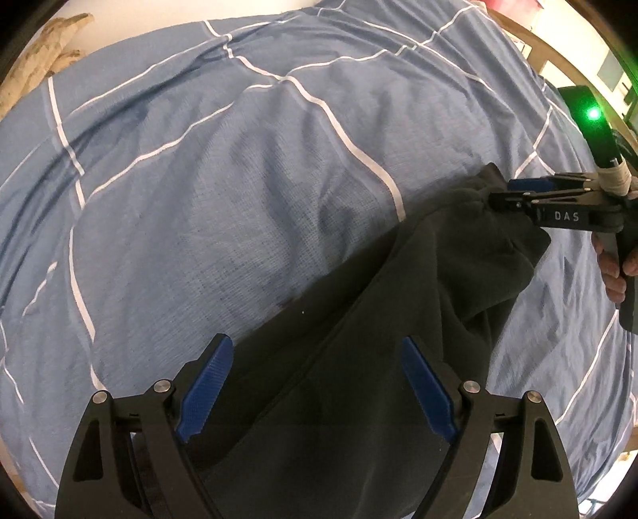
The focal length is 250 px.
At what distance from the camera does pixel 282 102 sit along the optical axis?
0.718 feet

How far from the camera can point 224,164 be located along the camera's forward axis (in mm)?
190

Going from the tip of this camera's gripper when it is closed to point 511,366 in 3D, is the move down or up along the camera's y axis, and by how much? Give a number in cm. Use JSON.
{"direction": "down", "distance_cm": 5.7}

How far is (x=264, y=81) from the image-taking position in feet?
0.82

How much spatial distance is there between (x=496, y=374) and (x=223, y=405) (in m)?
0.23

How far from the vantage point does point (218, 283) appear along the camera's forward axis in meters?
0.17

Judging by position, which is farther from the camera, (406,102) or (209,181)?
(406,102)

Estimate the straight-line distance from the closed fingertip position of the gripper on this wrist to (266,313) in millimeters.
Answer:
51

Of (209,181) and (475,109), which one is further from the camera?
(475,109)

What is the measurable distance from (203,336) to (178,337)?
0.069 feet

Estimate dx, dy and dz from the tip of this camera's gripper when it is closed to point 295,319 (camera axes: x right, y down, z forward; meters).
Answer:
(-0.014, -0.003, 0.029)

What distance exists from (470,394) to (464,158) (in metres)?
0.26

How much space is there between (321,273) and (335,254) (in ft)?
0.06

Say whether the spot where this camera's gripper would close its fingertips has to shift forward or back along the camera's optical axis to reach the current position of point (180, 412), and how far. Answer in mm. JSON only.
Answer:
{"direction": "back", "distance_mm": 72}

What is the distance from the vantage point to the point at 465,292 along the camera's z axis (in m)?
0.16

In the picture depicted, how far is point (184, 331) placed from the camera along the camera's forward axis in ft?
0.51

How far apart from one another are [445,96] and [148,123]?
0.40 meters

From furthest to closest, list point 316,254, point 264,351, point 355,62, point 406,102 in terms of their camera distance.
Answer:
point 355,62, point 406,102, point 316,254, point 264,351

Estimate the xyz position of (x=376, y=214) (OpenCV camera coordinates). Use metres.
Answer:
(0.047, -0.044, 0.185)

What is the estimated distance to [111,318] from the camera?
15.6 cm

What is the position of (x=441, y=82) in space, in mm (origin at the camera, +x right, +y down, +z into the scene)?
(191, -287, 255)

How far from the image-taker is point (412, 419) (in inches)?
4.86

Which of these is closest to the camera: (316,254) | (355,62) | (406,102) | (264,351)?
(264,351)

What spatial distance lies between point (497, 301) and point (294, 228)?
0.561ft

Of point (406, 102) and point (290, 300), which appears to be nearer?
point (290, 300)

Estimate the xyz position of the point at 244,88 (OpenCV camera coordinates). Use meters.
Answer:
(-0.094, -0.238, 0.247)

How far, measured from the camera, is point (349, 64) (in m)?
0.26
